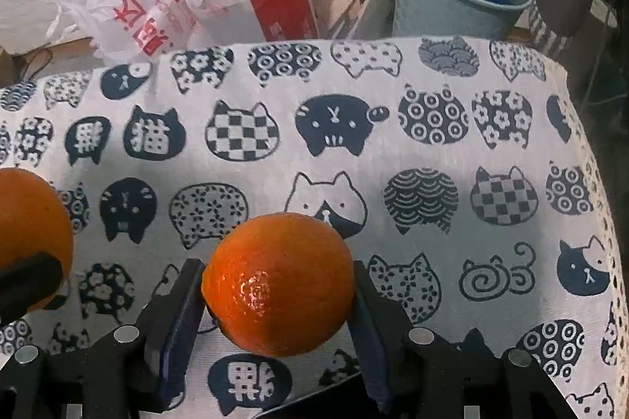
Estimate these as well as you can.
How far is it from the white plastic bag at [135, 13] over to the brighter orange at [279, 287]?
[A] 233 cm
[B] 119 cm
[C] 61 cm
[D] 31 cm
C

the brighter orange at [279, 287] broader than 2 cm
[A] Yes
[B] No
A

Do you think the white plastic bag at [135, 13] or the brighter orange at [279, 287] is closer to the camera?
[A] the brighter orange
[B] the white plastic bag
A

